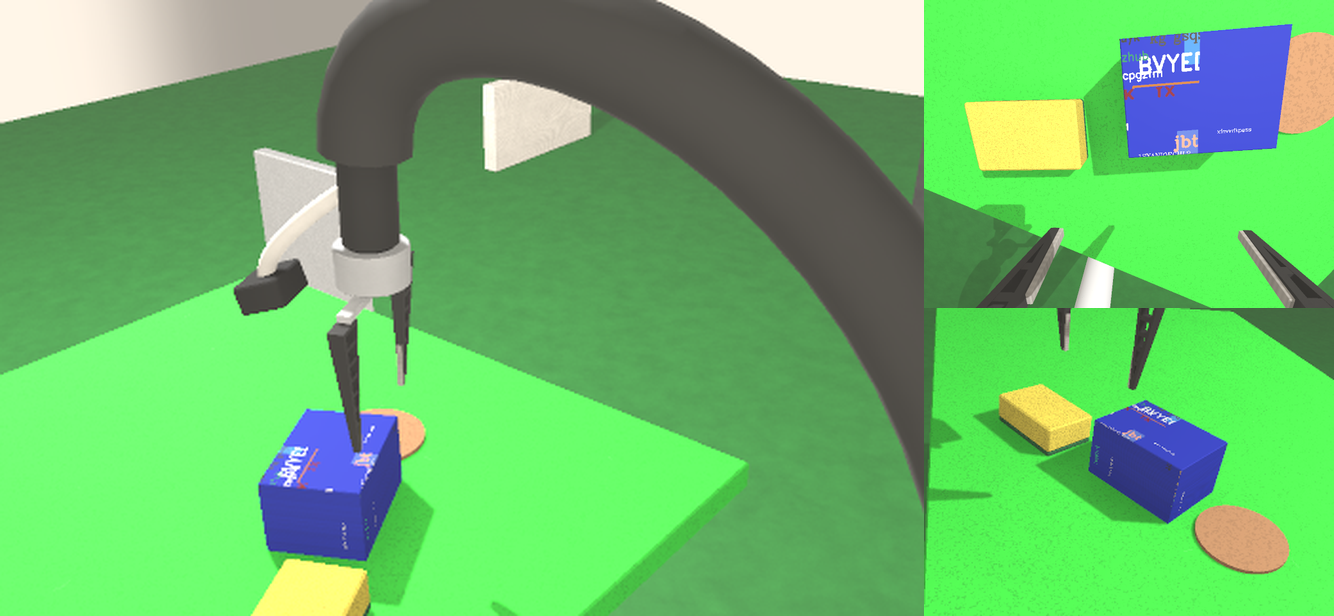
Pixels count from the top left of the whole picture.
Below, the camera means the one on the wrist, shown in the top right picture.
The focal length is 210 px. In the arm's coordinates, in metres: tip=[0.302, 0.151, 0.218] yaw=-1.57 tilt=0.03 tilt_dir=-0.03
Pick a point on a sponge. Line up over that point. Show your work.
Sponge: at (1028, 134)
Spot straight below the gripper: (1140, 156)
Gap right in the picture ≈ -0.113 m
Gap up in the picture ≈ 0.033 m
Picture right, in the arm's axes = (cos(yaw), sin(yaw)) = (cos(-1.57), sin(-1.57)) = (0.001, -1.000)
Picture up, in the arm's axes = (-sin(yaw), cos(yaw)) = (1.000, 0.001)
Move = gap right * picture right + gap up * picture up = -0.113 * (0.001, -1.000) + 0.033 * (1.000, 0.001) = (0.033, 0.113) m
Goal = tip + move = (0.302, 0.151) + (0.033, 0.113) = (0.335, 0.264) m
Distance to move = sqrt(0.033^2 + 0.113^2) = 0.118 m
Already lined up (within 0.02 m)? 0.118 >= 0.02, so no
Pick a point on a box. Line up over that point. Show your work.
Box: at (1205, 91)
Spot straight below the gripper: (1140, 156)
Gap right in the picture ≈ 0.045 m
Gap up in the picture ≈ 0.075 m
Picture right, in the arm's axes = (cos(yaw), sin(yaw)) = (cos(-1.57), sin(-1.57)) = (0.001, -1.000)
Picture up, in the arm's axes = (-sin(yaw), cos(yaw)) = (1.000, 0.001)
Move = gap right * picture right + gap up * picture up = 0.045 * (0.001, -1.000) + 0.075 * (1.000, 0.001) = (0.075, -0.045) m
Goal = tip + move = (0.302, 0.151) + (0.075, -0.045) = (0.377, 0.106) m
Distance to move = sqrt(0.075^2 + (-0.045)^2) = 0.087 m
Already lined up (within 0.02 m)? 0.087 >= 0.02, so no
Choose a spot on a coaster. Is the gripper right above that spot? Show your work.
Coaster: at (1308, 84)
Spot straight below the gripper: (1140, 156)
Gap right in the picture ≈ 0.177 m
Gap up in the picture ≈ 0.083 m
Picture right, in the arm's axes = (cos(yaw), sin(yaw)) = (cos(-1.57), sin(-1.57)) = (0.001, -1.000)
Picture up, in the arm's axes = (-sin(yaw), cos(yaw)) = (1.000, 0.001)
Move = gap right * picture right + gap up * picture up = 0.177 * (0.001, -1.000) + 0.083 * (1.000, 0.001) = (0.083, -0.177) m
Goal = tip + move = (0.302, 0.151) + (0.083, -0.177) = (0.385, -0.026) m
Distance to move = sqrt(0.083^2 + (-0.177)^2) = 0.195 m
Lined up (within 0.02 m)? 0.195 >= 0.02, so no
